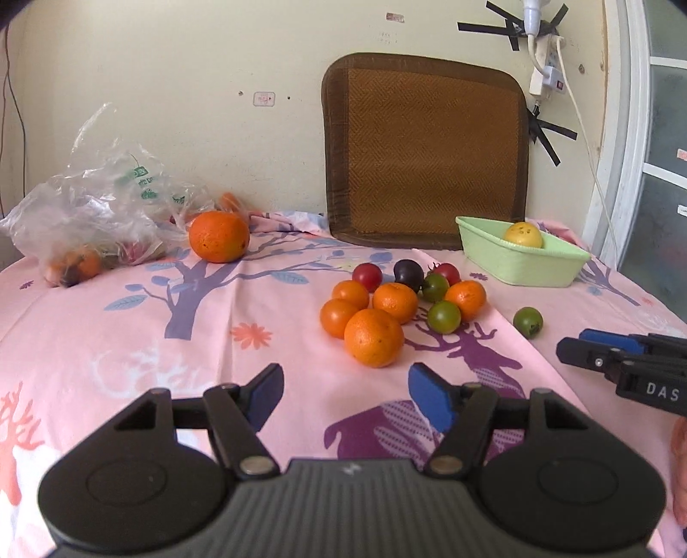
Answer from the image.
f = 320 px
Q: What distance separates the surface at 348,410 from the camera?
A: 17.9 cm
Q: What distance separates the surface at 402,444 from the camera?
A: 16.1 cm
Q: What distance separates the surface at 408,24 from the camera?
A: 38.6 cm
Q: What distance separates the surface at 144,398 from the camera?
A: 8.0 cm
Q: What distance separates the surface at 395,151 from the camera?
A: 48.4 cm
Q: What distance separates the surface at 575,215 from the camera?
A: 61.9 cm
